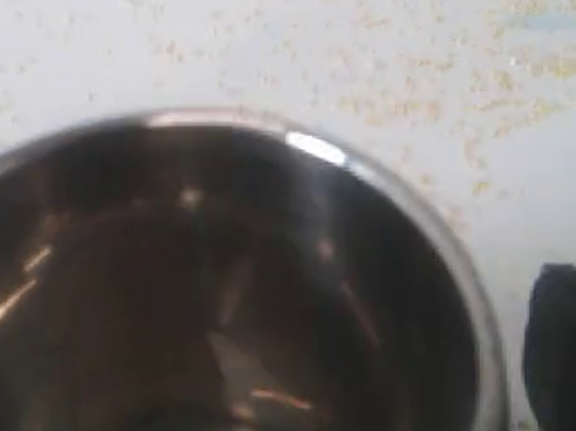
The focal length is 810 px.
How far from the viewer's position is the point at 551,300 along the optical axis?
0.381 feet

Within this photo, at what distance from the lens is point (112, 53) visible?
26.6cm

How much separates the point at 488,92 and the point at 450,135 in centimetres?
2.5

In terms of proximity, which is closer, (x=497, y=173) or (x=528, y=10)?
(x=497, y=173)

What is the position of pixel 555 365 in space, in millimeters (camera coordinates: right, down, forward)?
(35, 19, 117)

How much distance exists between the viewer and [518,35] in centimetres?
26.9

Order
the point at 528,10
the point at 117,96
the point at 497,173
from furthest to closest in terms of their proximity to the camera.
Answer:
the point at 528,10
the point at 117,96
the point at 497,173

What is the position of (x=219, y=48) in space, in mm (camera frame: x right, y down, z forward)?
(-22, -55, 267)

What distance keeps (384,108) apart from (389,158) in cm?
2.2

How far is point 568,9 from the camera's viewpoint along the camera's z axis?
28.0 cm

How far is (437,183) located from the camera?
0.710 feet

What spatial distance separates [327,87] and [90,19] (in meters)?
0.096

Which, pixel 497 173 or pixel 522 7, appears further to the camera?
pixel 522 7

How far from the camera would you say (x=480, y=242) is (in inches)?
7.90

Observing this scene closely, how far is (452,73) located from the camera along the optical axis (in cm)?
25.3

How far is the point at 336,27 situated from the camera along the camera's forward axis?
27.5 cm

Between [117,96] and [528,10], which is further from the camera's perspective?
[528,10]

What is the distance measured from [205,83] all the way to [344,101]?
0.044 m

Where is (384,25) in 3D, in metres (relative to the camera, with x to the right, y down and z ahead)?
(0.033, -0.064, 0.275)

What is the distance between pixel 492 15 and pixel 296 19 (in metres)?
0.065

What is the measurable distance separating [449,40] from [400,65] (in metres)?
0.022

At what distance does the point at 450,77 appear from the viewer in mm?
251

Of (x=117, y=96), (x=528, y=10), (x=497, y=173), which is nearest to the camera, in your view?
(x=497, y=173)
